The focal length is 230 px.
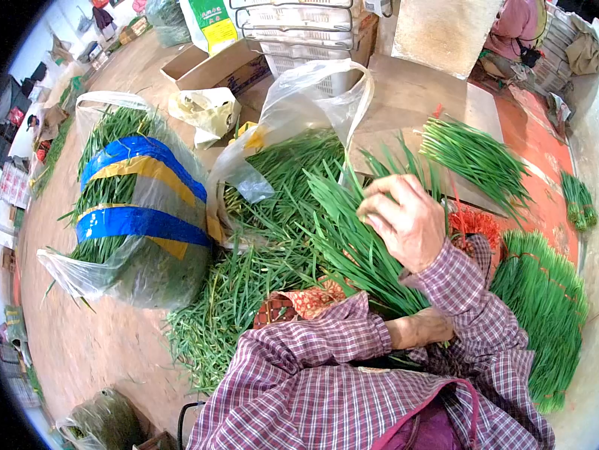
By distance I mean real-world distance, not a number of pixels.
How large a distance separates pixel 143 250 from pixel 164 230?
80 millimetres

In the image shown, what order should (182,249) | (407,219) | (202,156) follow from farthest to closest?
(202,156)
(182,249)
(407,219)

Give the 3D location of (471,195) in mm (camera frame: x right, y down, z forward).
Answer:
(382, -69, 407)

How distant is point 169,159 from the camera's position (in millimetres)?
502

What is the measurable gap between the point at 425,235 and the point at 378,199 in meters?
0.065

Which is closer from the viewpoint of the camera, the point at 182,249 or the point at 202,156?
the point at 182,249

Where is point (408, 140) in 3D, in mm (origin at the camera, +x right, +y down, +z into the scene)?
(238, -189, 448)

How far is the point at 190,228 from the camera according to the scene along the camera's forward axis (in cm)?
60.5

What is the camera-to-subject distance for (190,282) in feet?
2.098

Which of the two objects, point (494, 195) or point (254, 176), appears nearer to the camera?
point (494, 195)

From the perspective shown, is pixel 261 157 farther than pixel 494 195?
Yes

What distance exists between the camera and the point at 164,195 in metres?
0.470

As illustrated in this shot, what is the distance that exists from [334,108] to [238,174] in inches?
12.96

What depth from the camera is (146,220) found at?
0.418 meters

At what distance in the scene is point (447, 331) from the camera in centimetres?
29.6

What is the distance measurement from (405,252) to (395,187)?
74 mm

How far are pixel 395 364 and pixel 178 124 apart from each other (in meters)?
1.409

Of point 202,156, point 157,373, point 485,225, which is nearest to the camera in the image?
point 485,225

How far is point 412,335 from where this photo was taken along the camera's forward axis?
297 mm

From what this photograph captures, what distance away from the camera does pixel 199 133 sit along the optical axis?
3.202 feet

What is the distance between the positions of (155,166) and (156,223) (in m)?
0.129

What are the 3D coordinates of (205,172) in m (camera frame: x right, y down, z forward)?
(-0.335, -0.182, 0.749)

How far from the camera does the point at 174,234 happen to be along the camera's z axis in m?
0.516
